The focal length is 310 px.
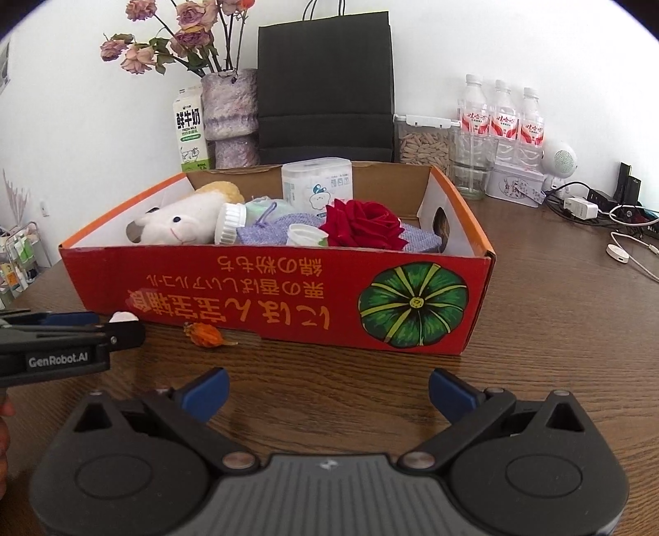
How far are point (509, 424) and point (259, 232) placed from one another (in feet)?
0.644

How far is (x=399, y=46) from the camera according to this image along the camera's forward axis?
1.457 ft

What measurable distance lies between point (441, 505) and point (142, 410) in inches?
3.21

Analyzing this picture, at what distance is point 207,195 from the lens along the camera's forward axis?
24.9cm

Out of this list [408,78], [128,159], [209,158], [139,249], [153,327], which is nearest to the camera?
[139,249]

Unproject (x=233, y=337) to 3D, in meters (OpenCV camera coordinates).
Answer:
(-0.063, 0.026, 0.193)

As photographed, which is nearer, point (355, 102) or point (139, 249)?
point (139, 249)

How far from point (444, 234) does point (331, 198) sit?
0.344ft

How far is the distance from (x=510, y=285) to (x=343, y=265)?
0.589 feet

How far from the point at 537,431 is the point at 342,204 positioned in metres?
0.171

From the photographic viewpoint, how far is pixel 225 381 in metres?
0.121

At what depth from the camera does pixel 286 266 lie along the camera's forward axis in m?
0.156

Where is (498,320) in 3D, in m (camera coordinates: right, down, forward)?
(0.126, 0.017, 0.204)

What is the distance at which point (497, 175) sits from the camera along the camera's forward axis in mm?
435

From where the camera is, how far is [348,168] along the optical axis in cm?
26.6

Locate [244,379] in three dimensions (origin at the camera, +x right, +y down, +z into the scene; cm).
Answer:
(-5.0, 4.8, 17.1)

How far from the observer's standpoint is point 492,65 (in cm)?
41.0

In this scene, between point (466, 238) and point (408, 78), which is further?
point (408, 78)

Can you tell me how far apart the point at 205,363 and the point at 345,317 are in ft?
0.307

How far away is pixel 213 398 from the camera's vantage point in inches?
4.28

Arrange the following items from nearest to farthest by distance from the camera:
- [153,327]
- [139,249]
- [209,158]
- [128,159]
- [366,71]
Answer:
[139,249], [153,327], [366,71], [209,158], [128,159]

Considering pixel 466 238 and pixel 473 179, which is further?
pixel 473 179

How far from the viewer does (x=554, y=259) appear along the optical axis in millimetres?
280
